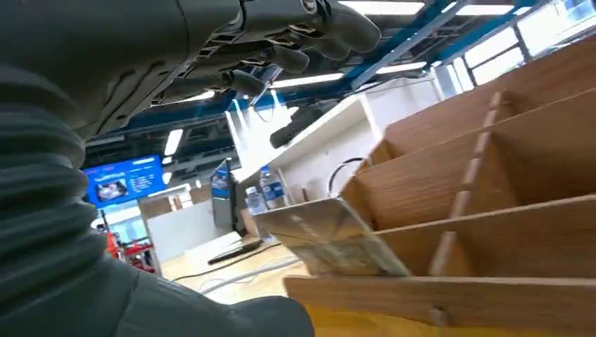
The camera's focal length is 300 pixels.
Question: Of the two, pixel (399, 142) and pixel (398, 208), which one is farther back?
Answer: pixel (399, 142)

